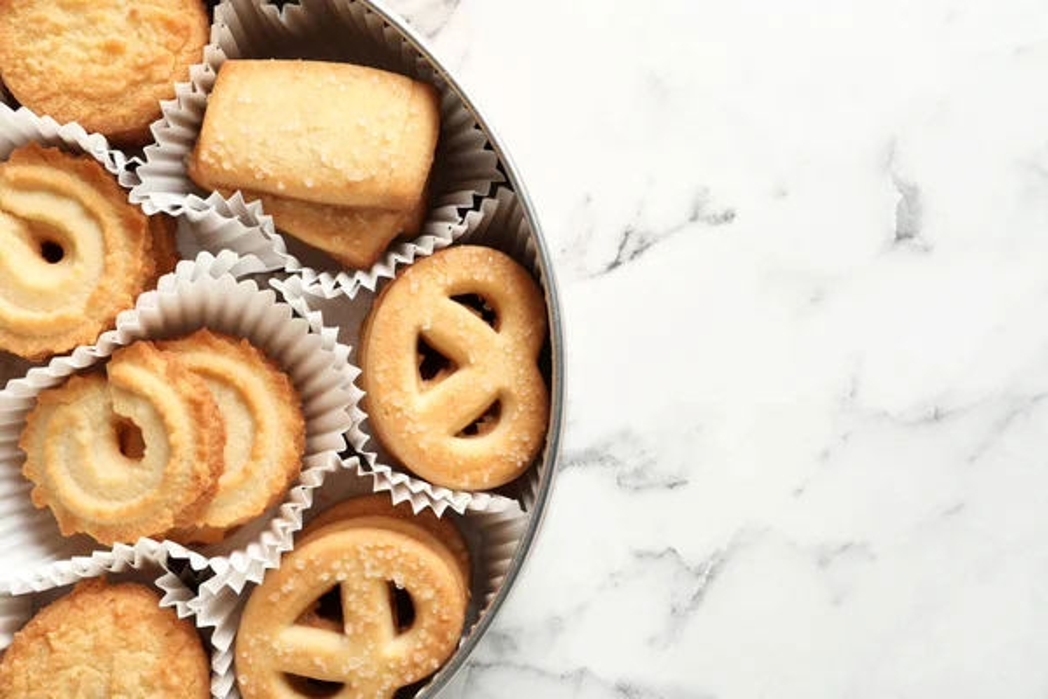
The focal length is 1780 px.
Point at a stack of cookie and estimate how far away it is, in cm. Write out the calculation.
Location: (166, 441)
Opposite edges: (23, 469), (299, 413)
Size in the image = √((299 − 23)² + (469 − 413)²) = 282 px
Real size ≈ 5.8 cm
Depth = focal length × real size / size in the image = 1780 × 5.8 / 282 = 36.6 cm
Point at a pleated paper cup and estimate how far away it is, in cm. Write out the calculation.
Location: (350, 318)
Opposite edges: (416, 511), (486, 200)
Size in the image = √((486 − 416)² + (511 − 200)²) = 319 px
Real size ≈ 6.8 cm
Depth = focal length × real size / size in the image = 1780 × 6.8 / 319 = 37.9 cm
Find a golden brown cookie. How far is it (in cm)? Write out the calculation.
Location: (318, 133)
Opposite edges: (203, 126), (435, 140)
Size in the image = √((435 − 203)² + (140 − 126)²) = 232 px
Real size ≈ 4.7 cm
Depth = focal length × real size / size in the image = 1780 × 4.7 / 232 = 36.1 cm
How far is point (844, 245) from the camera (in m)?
0.410
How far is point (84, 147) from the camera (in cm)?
37.0
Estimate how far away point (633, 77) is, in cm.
40.3
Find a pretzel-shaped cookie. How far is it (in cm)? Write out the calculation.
Location: (472, 376)
Opposite edges: (455, 249), (463, 488)
Size in the image = √((463 − 455)² + (488 − 249)²) = 239 px
Real size ≈ 5.0 cm
Depth = focal length × real size / size in the image = 1780 × 5.0 / 239 = 37.2 cm
